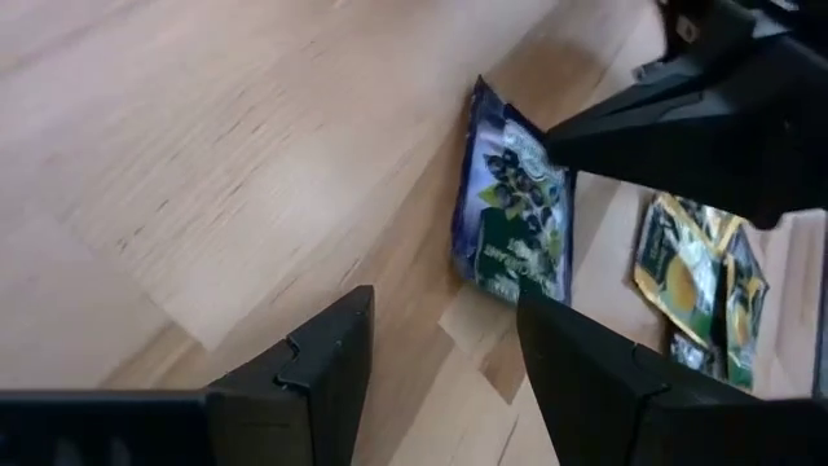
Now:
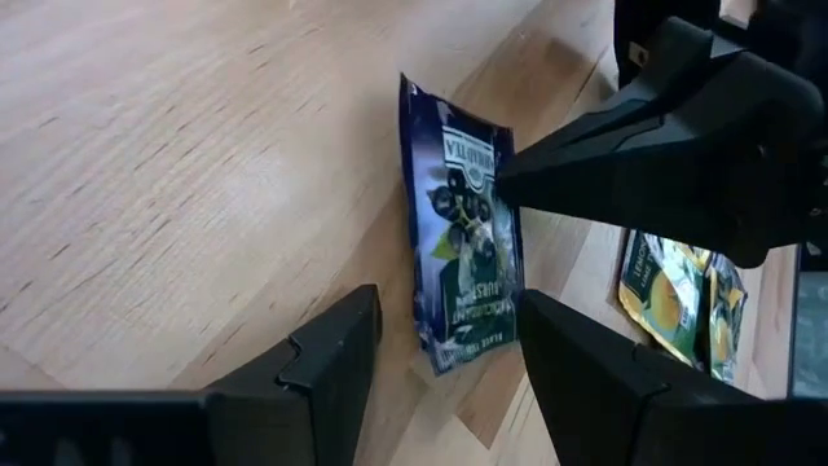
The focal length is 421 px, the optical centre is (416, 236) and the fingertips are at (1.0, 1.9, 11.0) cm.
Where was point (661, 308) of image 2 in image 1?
[677, 291]
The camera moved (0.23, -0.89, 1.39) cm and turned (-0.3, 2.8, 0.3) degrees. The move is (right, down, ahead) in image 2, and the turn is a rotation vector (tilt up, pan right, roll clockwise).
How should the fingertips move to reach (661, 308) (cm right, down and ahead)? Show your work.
In image 1: (677, 291)
Lens distortion: small
Corrected for the turn = (677, 291) rotated by (0.3, -2.8, -0.3) degrees = (649, 286)
Parallax in y = 286 - 308 = -22 px
Pixels from centre = 286 - 236 = 50 px
Depth = (focal length * move down - pixels from centre * move ahead) / parallax = (421 * (-0.89) - 50 * 1.39) / (-22) = (-374.69 - 69.5) / (-22) = -444.19 / (-22) = 20.2 cm
Right of the camera: about 11.9 cm
Down from the camera: about 3.5 cm
Offset = (right, down, depth) - fingertips = (11.9, 3.5, 20.2) - (1.0, 1.9, 11.0) = (10.9, 1.6, 9.2) cm
Between the fingers? no
